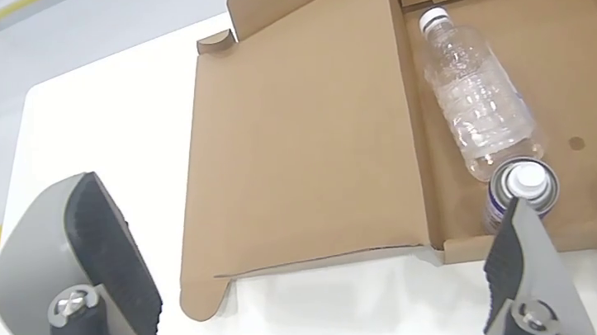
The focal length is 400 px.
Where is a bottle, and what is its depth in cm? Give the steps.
Location: (486, 114)
Edge pixels: (439, 104), (506, 73)
Apparent size = √((506 - 439)² + (104 - 73)²) = 74 px
True size ≈ 6.2 cm
Depth = focal length · true size / apparent size = 400 · 6.2 / 74 = 33.5 cm
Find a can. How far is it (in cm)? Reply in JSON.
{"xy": [531, 180], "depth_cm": 25.8}
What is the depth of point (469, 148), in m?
0.345
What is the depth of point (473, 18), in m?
0.433
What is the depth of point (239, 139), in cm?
45.0
